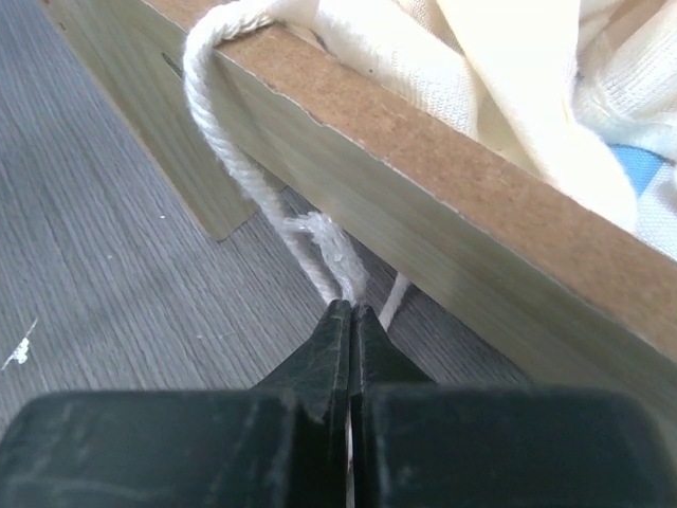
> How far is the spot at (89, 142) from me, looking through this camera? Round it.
~26 cm
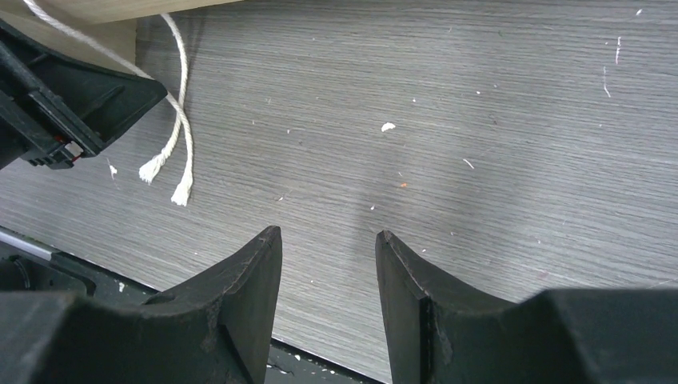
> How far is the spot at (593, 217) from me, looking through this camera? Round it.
~22 cm
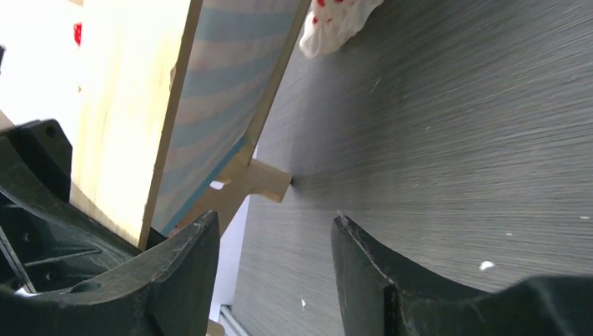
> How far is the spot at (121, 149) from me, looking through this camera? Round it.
~19 cm
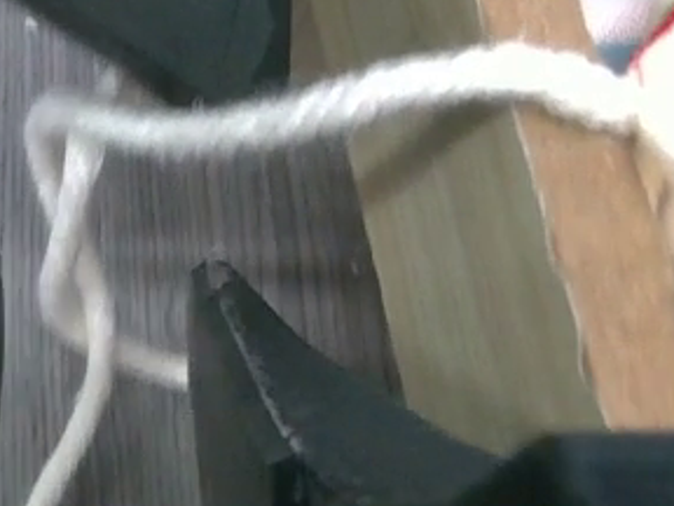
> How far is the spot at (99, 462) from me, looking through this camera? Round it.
~20 cm
